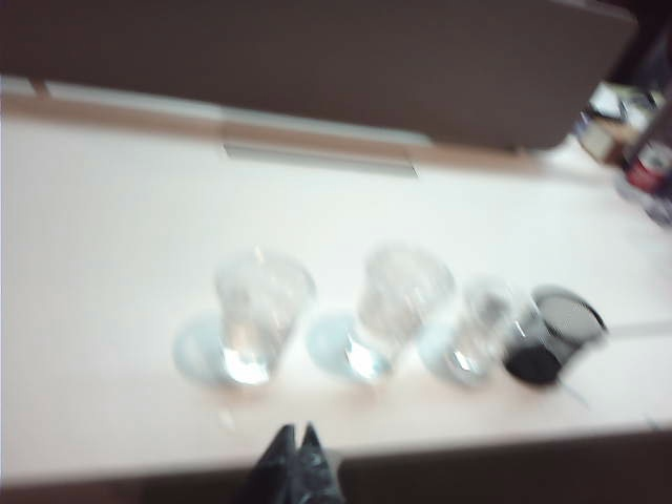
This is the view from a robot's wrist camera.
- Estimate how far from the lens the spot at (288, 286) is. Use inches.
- Roughly 18.2 inches.
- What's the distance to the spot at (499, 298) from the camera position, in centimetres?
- Roughly 55.6 centimetres.
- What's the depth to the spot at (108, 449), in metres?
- Roughly 0.427 metres.
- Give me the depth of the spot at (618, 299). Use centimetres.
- Roughly 80.2 centimetres.
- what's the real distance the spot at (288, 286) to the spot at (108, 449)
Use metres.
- Roughly 0.214 metres.
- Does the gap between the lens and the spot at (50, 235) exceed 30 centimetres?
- Yes.
